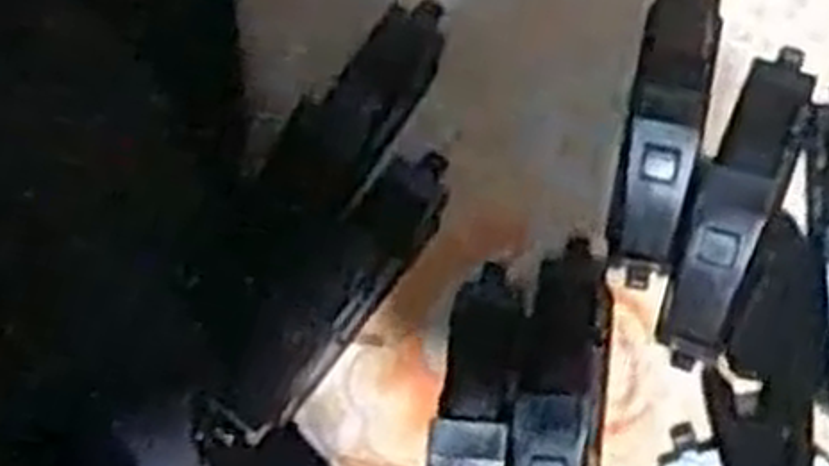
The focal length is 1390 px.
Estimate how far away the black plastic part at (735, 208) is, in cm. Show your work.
Edges: (796, 50), (673, 359)
Actual span ≈ 8.0 cm
Span in the image = sqrt((796 - 673)^2 + (359 - 50)^2) = 333 px
Distance from the camera = focal length * actual span / span in the image = 1390 * 8.0 / 333 = 33.4 cm
